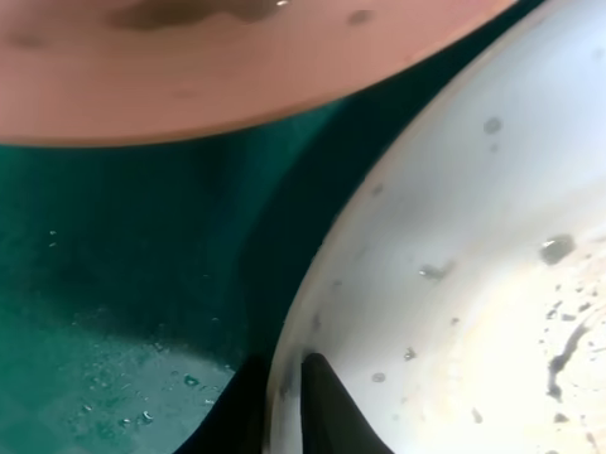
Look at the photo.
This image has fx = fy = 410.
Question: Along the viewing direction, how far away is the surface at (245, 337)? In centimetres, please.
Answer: 9.3 centimetres.

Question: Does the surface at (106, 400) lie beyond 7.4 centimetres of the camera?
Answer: Yes.

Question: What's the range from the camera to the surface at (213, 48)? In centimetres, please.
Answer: 6.2 centimetres.

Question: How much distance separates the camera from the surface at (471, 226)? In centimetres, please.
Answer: 9.3 centimetres.

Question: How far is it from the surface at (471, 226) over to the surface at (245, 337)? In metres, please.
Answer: 0.057 metres.

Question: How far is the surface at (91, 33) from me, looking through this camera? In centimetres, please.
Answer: 6.1 centimetres.

